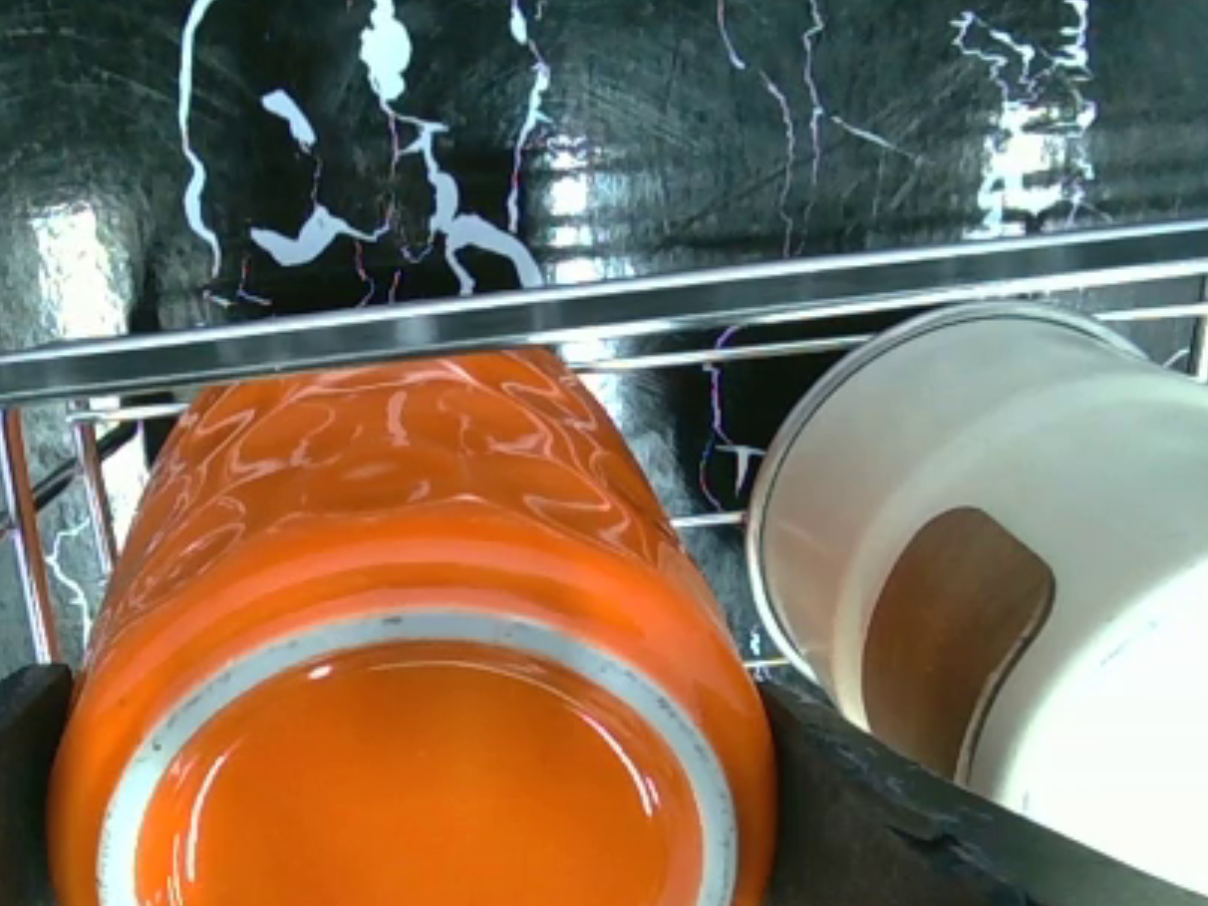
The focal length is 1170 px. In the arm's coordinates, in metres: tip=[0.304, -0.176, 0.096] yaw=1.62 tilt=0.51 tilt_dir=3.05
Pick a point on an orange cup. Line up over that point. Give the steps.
Orange cup: pixel (414, 778)
Spot straight below the gripper: (419, 715)
Error right in the picture ≈ -0.003 m
Error up in the picture ≈ 0.008 m, ignoring height (the point only appears below the landing spot because of the viewpoint)
Picture right, in the arm's axes = (cos(yaw), sin(yaw)) = (cos(1.62), sin(1.62)) = (-0.049, 0.999)
Picture up, in the arm's axes = (-sin(yaw), cos(yaw)) = (-0.999, -0.049)
Move = error right × picture right + error up × picture up = -0.003 × (-0.049, 0.999) + 0.008 × (-0.999, -0.049) = (-0.008, -0.003) m
New position = tip + move = (0.304, -0.176) + (-0.008, -0.003) = (0.296, -0.179) m
Distance to move = √((-0.008)² + (-0.003)²) = 0.009 m
Lined up to begin with (within 0.02 m)? 0.009 < 0.02, so yes
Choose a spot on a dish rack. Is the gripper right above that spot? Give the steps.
Dish rack: pixel (641, 315)
Spot straight below the gripper: (419, 715)
Error right in the picture ≈ 0.022 m
Error up in the picture ≈ 0.053 m
Picture right, in the arm's axes = (cos(yaw), sin(yaw)) = (cos(1.62), sin(1.62)) = (-0.049, 0.999)
Picture up, in the arm's axes = (-sin(yaw), cos(yaw)) = (-0.999, -0.049)
Move = error right × picture right + error up × picture up = 0.022 × (-0.049, 0.999) + 0.053 × (-0.999, -0.049) = (-0.054, 0.019) m
New position = tip + move = (0.304, -0.176) + (-0.054, 0.019) = (0.250, -0.157) m
Distance to move = √((-0.054)² + 0.019²) = 0.057 m
Lined up (within 0.02 m)? 0.057 ≥ 0.02, so no
